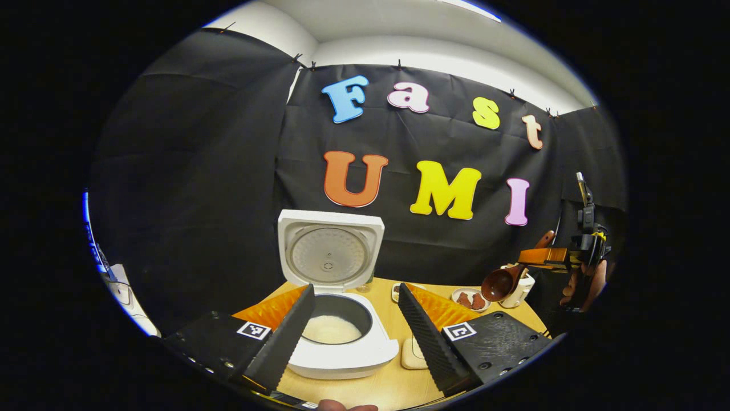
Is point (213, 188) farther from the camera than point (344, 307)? yes
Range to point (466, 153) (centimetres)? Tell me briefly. Approximately 74.3 cm.
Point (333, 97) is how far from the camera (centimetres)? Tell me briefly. 79.7 cm from the camera.
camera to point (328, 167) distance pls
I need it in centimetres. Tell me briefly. It's about 83.2 cm away.
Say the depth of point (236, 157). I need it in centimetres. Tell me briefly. Estimated at 60.8 cm.
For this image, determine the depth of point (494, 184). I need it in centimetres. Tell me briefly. Close to 73.4 cm.
